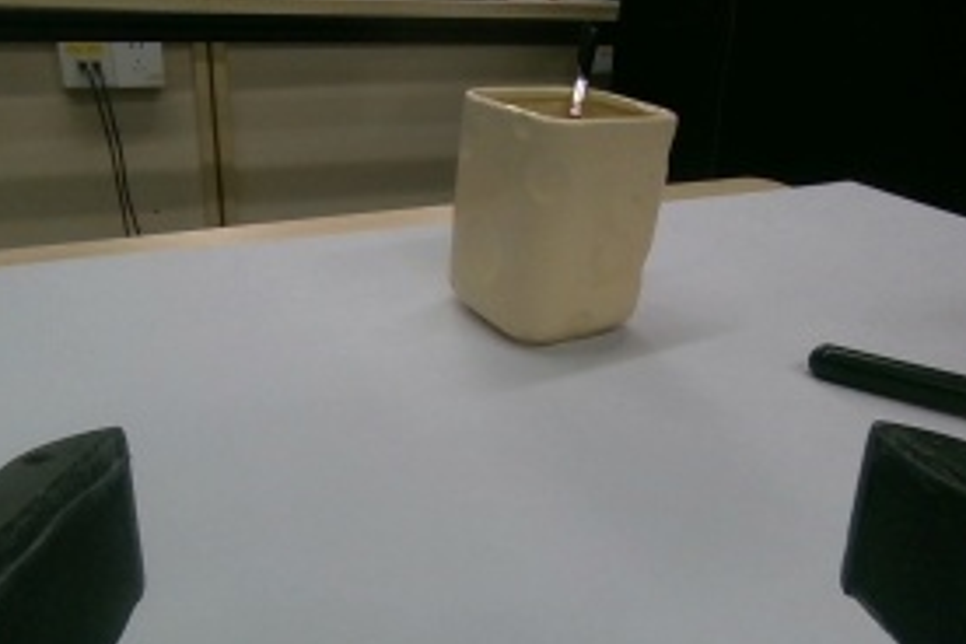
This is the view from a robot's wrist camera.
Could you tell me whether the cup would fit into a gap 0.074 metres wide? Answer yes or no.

no

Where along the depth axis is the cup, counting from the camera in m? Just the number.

0.326

